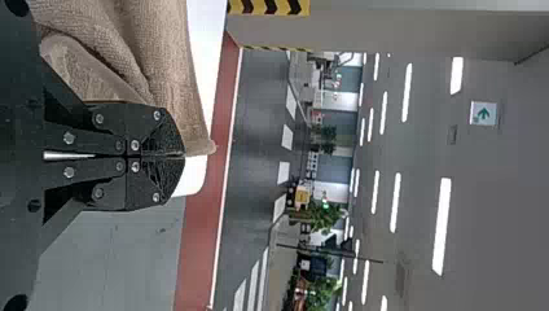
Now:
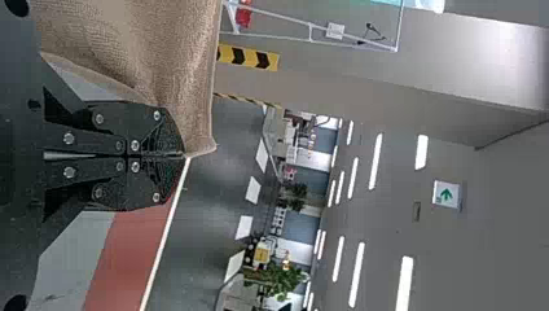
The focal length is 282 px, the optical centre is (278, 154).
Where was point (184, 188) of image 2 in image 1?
[233, 140]
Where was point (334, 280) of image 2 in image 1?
[373, 212]
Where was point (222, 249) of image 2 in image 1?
[267, 193]
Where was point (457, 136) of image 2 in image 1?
[495, 53]
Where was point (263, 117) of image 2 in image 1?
[288, 63]
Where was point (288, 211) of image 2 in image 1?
[320, 155]
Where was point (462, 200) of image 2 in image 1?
[500, 116]
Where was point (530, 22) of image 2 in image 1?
out of view
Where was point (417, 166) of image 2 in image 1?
[452, 91]
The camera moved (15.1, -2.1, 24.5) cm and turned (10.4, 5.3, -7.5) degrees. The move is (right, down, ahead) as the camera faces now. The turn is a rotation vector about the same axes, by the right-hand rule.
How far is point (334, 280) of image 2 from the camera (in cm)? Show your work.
Same point in image 1: (373, 212)
Lens distortion: small
Corrected for the turn = (373, 212) rotated by (-10.4, -5.3, 7.5) degrees = (337, 277)
Parallax in x = 337 - 334 = 3 px, too small to triangulate
Depth by eye ≈ 777.5 cm
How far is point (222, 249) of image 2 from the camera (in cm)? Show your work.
Same point in image 1: (267, 193)
Lens distortion: small
Corrected for the turn = (267, 193) rotated by (-10.4, -5.3, 7.5) degrees = (231, 244)
Parallax in x = 231 - 222 = 9 px, too small to triangulate
Depth by eye ≈ 516.0 cm
